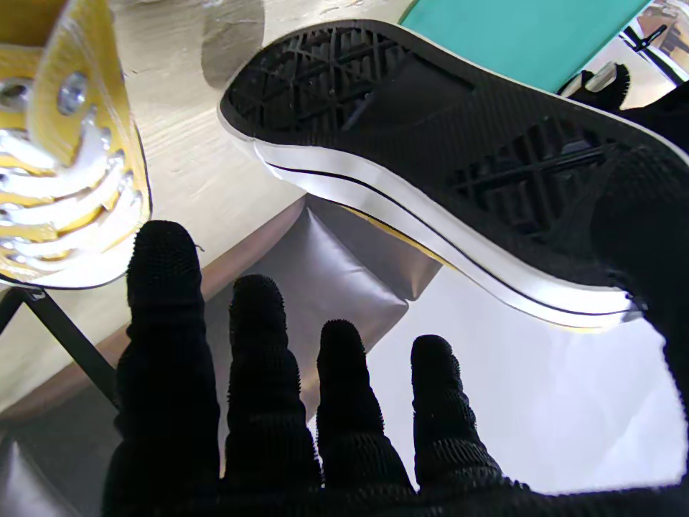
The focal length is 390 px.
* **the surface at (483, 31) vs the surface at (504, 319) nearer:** The surface at (483, 31)
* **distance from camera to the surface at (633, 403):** 54.6 centimeters
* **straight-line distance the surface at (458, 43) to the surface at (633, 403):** 53.4 centimeters
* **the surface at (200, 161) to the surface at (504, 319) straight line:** 45.7 centimeters
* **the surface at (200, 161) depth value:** 29.3 centimeters
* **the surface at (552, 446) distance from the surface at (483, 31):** 48.1 centimeters
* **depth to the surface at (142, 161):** 17.4 centimeters
